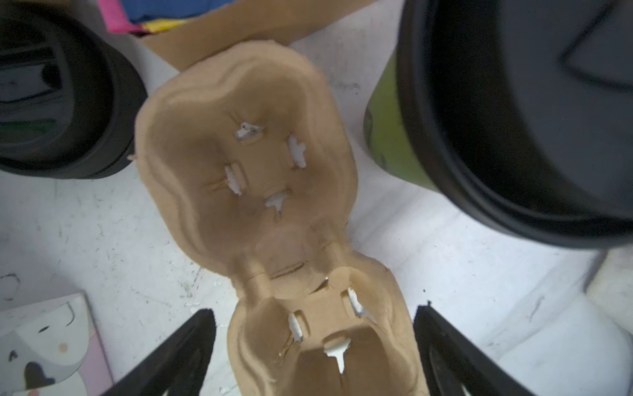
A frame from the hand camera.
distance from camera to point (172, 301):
0.168 meters.
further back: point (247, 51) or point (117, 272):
Point (117, 272).
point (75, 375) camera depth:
0.150 meters.
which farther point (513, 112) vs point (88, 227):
Point (88, 227).
